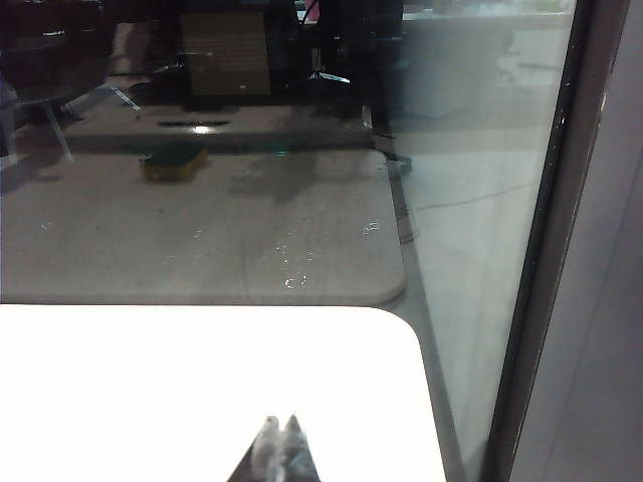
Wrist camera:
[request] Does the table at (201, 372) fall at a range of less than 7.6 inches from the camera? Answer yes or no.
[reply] no
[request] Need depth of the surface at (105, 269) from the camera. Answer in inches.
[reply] 20.0 inches
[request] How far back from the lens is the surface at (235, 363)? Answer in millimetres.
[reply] 373 millimetres
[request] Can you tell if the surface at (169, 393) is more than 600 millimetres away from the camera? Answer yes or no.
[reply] no
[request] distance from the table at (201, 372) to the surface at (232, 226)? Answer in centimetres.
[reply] 25.7 centimetres
